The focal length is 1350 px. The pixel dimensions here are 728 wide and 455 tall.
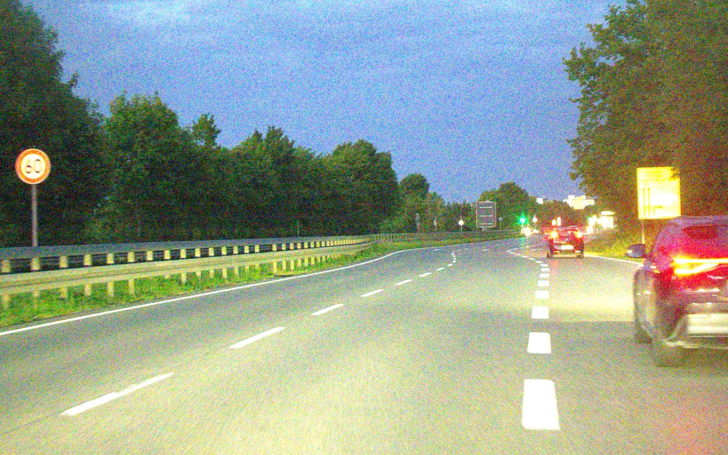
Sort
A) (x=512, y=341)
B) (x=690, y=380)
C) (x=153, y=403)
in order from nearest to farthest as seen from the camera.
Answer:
(x=153, y=403)
(x=690, y=380)
(x=512, y=341)

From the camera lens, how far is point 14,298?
72.3 feet

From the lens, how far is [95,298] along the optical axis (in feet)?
80.8

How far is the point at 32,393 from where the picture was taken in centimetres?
1189

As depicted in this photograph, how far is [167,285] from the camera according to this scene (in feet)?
94.3

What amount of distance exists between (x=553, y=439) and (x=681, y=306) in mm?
3579

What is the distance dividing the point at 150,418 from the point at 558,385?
161 inches

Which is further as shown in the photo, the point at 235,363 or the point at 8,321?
the point at 8,321

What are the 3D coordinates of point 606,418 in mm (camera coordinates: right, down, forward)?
(1891, 1484, 10528)

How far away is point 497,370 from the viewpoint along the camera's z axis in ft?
45.8

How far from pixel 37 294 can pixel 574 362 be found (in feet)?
40.6

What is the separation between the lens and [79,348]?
53.6 feet

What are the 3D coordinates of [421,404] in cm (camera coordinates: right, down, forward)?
(48, 147, 1130)

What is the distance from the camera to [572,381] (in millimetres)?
12967

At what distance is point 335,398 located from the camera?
11.7 m

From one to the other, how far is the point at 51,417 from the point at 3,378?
2864 millimetres

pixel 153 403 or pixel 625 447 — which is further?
pixel 153 403

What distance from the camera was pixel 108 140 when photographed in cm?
7055

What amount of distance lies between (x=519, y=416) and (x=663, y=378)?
3.21 metres

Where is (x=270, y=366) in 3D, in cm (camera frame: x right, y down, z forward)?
(-99, 147, 1432)

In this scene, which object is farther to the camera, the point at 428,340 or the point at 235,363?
the point at 428,340

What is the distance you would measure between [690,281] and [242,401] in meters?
4.35

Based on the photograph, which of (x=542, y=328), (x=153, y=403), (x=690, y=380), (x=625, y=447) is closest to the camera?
(x=625, y=447)
